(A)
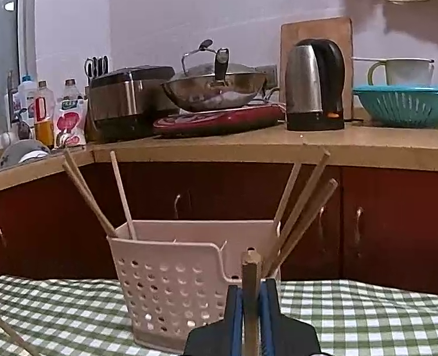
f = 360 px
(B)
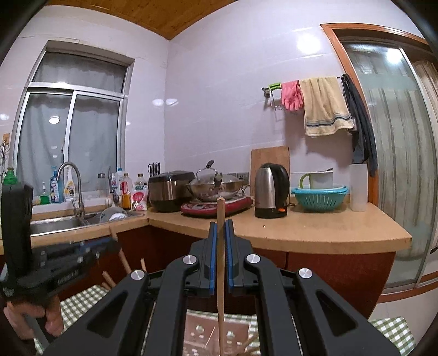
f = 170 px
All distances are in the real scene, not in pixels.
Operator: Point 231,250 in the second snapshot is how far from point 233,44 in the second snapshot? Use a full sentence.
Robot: The real-world distance between point 233,44 in the second snapshot and point 231,250 in the second snapshot is approximately 161.4 cm.
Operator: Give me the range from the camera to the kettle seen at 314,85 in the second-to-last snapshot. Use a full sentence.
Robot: The range from the camera to the kettle seen at 314,85 in the second-to-last snapshot is 81.5 cm.
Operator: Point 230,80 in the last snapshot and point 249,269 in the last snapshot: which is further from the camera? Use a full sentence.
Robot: Of point 230,80 in the last snapshot and point 249,269 in the last snapshot, the one with the larger depth is point 230,80 in the last snapshot.
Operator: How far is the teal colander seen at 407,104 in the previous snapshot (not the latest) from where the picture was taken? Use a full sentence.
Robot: Along the camera's viewing axis, the teal colander seen at 407,104 in the previous snapshot (not the latest) is 76.2 cm out.
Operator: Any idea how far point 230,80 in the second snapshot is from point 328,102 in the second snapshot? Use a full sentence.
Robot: Point 230,80 in the second snapshot and point 328,102 in the second snapshot sit about 77.3 cm from each other.
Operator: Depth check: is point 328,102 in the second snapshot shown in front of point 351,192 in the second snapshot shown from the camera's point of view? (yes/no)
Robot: No
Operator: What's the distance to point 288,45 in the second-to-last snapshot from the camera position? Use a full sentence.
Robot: The picture puts point 288,45 in the second-to-last snapshot at a depth of 116.2 cm.
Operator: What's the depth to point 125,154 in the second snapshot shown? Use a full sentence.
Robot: The distance between the camera and point 125,154 in the second snapshot shown comes out to 128.0 cm.
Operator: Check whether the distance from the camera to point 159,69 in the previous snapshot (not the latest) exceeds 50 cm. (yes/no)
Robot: Yes
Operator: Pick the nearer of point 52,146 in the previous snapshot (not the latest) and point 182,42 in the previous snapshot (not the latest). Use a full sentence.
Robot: From the camera's viewpoint, the closer of point 52,146 in the previous snapshot (not the latest) and point 182,42 in the previous snapshot (not the latest) is point 52,146 in the previous snapshot (not the latest).
